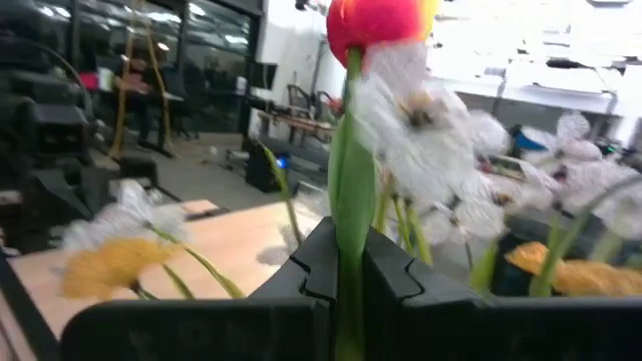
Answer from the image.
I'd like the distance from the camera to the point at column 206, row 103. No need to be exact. Approximately 4.6 meters.
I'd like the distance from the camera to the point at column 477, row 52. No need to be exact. Approximately 4.2 meters.
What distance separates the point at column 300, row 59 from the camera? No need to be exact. Approximately 4.7 meters.
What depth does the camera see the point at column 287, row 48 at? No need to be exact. Approximately 4.8 meters.
